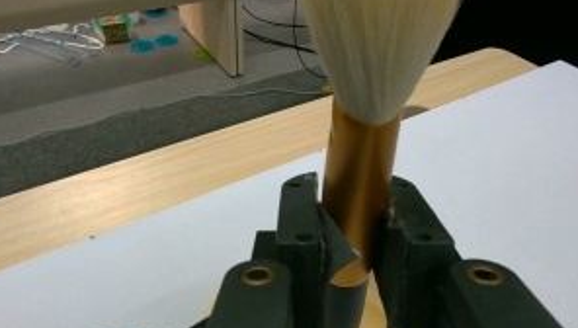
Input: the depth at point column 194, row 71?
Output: Estimated at 182.1 cm.
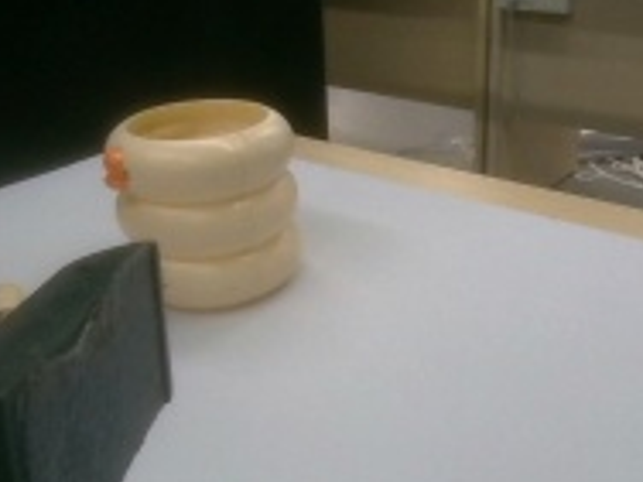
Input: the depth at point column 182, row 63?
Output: Estimated at 122.2 cm.
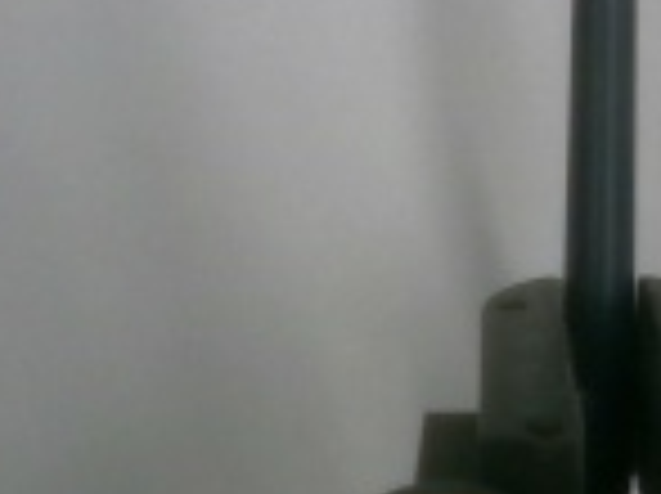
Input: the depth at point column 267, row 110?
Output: Estimated at 14.2 cm.
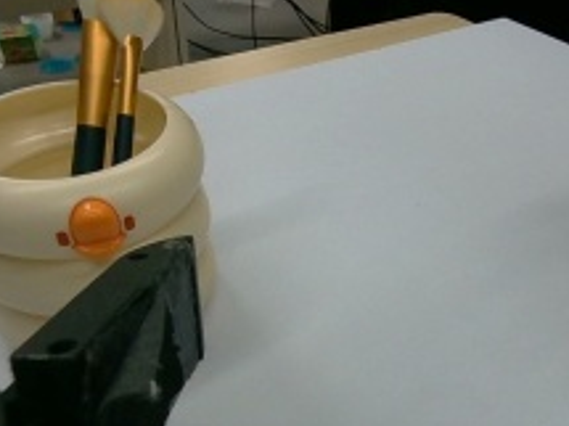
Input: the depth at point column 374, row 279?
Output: Estimated at 31.2 cm.
